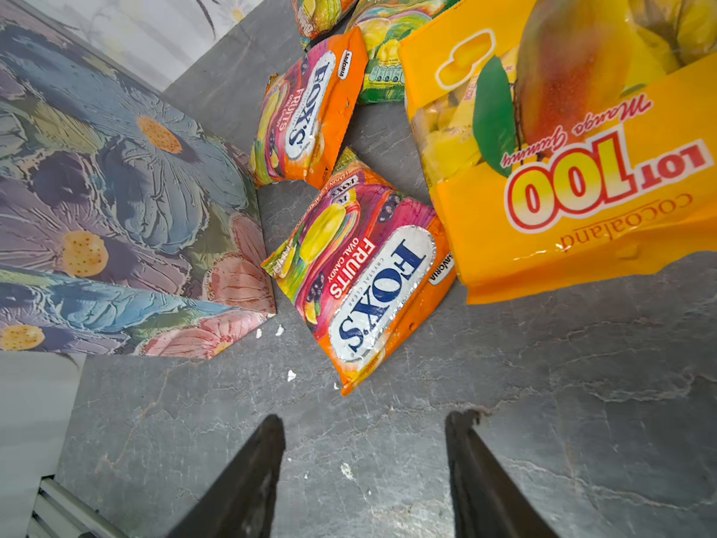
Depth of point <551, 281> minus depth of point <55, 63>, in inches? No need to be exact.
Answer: -3 in.
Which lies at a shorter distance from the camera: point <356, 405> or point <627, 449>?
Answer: Point <627, 449>.
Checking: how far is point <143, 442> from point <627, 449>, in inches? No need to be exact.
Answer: 18 in.
